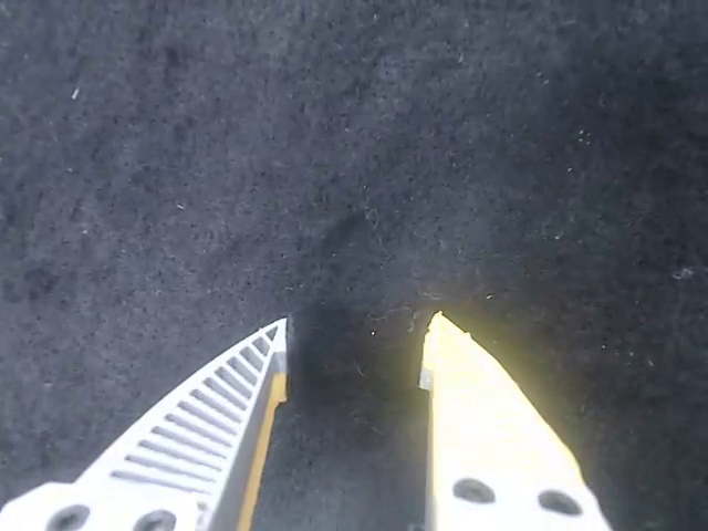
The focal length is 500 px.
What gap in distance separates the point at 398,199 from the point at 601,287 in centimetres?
5.7

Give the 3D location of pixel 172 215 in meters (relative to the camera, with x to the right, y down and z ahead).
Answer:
(-0.044, -0.011, 0.132)

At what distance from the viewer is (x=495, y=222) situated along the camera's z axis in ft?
0.43

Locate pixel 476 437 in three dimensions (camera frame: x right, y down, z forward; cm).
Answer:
(2.3, 3.0, 8.5)

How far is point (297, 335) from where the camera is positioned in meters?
0.13

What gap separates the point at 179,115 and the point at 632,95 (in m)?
0.12

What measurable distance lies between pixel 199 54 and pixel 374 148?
0.168 ft

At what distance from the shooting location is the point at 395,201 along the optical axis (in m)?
0.13

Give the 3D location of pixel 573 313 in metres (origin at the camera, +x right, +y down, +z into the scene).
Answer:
(0.061, 0.014, 0.132)

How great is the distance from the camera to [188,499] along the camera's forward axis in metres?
0.07

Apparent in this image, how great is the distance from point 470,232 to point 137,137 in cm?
9.0

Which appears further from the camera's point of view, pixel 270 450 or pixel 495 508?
pixel 270 450

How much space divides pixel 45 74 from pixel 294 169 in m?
0.07

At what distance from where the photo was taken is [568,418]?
133 millimetres

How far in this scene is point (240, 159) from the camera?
13.1 cm

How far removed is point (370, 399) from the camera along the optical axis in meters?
0.13

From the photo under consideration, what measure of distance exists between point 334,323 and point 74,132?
0.09 metres

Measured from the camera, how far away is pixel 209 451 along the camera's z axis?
84 millimetres

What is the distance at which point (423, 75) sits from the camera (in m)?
0.13
